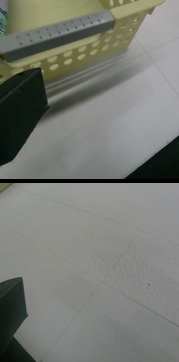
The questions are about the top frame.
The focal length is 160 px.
In camera coordinates, the grey perforated strip at (56,31) has a depth of ten centimetres.
From one end to the other, the grey perforated strip at (56,31) is roughly eight centimetres.
